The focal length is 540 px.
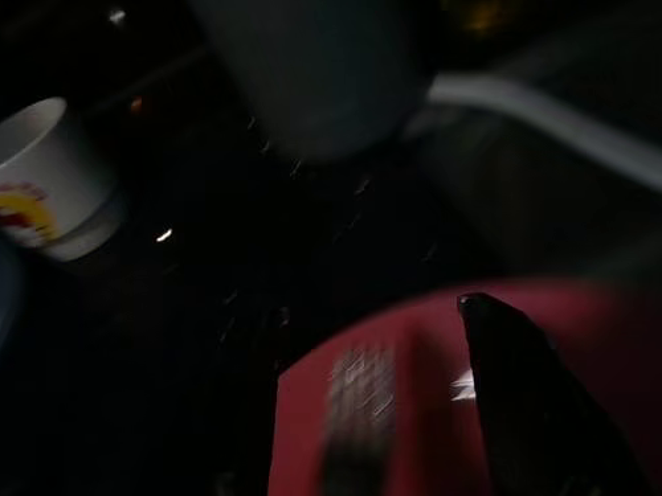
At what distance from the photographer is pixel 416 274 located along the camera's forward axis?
0.252 meters

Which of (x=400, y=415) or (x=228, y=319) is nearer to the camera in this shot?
(x=400, y=415)

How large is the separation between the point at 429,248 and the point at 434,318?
0.076 metres

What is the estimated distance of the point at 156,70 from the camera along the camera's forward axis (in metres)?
0.402

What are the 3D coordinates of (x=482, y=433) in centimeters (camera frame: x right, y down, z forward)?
(2.4, 2.9, 8.4)

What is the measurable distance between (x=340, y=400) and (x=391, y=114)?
0.203 m

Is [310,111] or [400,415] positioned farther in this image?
[310,111]

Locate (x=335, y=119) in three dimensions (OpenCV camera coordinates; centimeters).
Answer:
(0.3, -7.6, 31.6)

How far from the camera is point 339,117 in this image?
1.036 feet

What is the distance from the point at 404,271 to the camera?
256mm

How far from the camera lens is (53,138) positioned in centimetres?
32.6

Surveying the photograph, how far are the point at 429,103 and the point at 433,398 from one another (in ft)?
0.763

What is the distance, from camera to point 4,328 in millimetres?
332

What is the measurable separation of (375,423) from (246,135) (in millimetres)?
278

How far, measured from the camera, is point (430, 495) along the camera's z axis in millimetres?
161

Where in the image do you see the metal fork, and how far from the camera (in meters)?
(356, 437), 0.178 meters

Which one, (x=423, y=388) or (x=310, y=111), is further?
(x=310, y=111)

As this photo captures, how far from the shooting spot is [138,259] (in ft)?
1.124
